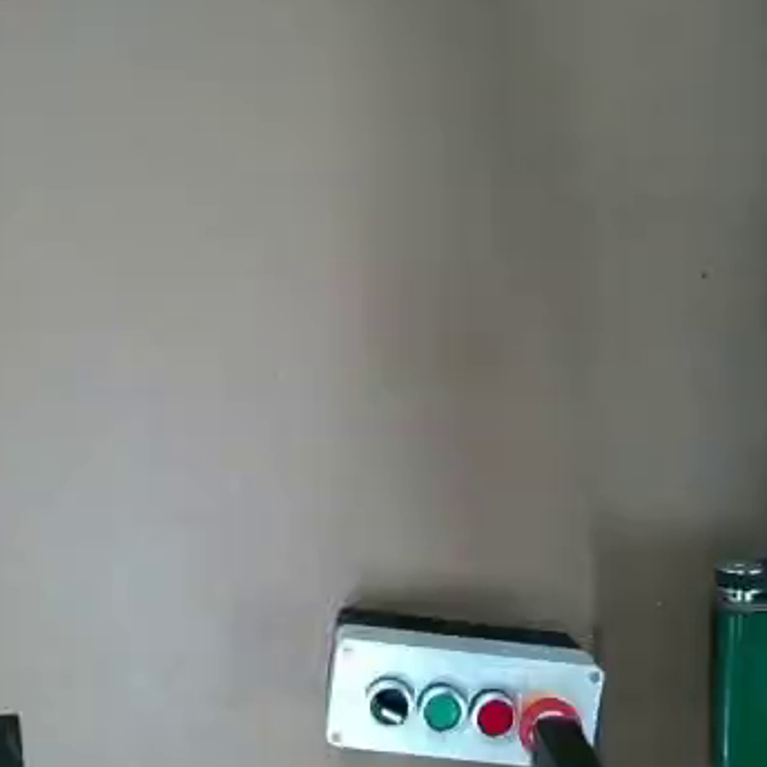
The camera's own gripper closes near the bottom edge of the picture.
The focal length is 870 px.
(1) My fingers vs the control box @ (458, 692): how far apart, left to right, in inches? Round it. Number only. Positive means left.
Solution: -3
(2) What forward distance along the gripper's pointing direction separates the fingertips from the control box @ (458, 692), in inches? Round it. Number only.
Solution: 15
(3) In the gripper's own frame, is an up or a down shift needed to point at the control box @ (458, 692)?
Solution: down
